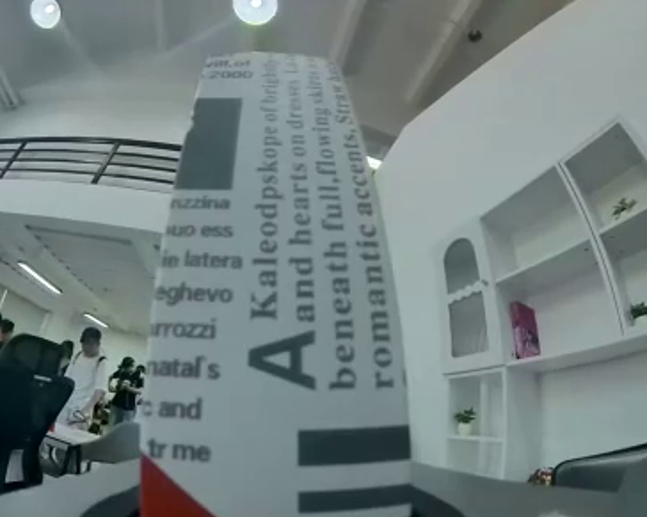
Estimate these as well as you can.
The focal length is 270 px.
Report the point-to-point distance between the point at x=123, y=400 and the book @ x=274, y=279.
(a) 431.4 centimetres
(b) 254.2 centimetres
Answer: (a) 431.4 centimetres
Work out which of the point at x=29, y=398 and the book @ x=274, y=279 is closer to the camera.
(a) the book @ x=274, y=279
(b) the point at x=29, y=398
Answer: (a) the book @ x=274, y=279
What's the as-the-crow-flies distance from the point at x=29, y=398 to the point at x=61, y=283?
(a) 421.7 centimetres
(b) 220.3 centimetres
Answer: (a) 421.7 centimetres
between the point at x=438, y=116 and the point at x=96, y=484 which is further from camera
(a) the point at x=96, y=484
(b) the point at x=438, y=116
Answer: (b) the point at x=438, y=116
